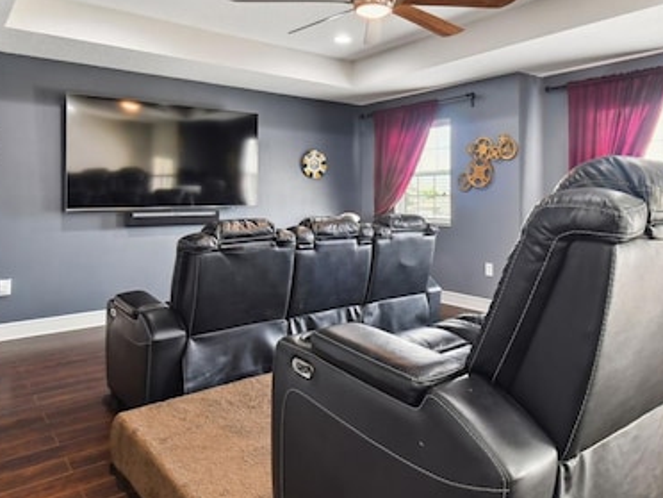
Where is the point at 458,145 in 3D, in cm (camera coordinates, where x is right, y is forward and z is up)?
(147, 554, 118)

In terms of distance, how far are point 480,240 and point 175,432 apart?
3.98 metres

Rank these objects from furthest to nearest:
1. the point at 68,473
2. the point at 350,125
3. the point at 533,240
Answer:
the point at 350,125 > the point at 68,473 > the point at 533,240

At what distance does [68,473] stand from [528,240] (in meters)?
2.20

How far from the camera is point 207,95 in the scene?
562 centimetres

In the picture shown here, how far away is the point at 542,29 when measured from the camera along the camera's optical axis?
375 cm

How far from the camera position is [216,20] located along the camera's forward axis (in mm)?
4473

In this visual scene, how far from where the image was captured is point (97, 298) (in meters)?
5.02

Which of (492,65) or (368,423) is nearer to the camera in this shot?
(368,423)

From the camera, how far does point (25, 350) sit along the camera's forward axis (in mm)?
4125

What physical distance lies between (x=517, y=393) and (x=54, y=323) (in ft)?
15.3

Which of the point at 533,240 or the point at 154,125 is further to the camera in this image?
the point at 154,125

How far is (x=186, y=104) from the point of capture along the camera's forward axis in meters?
5.43

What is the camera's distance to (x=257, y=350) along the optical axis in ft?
9.63

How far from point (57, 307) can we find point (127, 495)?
3220mm

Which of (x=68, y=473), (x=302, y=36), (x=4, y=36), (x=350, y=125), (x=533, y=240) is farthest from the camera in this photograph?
(x=350, y=125)

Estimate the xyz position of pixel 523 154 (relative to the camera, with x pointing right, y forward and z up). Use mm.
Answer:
(1974, 4909, 967)

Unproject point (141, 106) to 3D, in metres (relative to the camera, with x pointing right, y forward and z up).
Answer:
(-1.84, 5.07, 1.42)

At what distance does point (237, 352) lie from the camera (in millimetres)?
2854

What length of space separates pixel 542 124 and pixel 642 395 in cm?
446

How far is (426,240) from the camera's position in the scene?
3.67 metres

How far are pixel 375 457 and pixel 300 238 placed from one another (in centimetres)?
188

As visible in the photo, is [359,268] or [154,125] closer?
[359,268]
